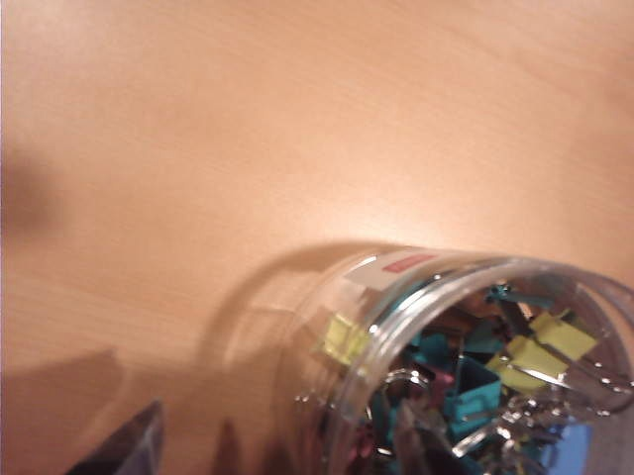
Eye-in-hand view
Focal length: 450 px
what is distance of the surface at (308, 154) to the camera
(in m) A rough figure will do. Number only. 0.16
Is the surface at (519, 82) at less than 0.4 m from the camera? Yes.
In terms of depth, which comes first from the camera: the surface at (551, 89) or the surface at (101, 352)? surface at (101, 352)
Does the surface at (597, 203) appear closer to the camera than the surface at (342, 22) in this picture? No.
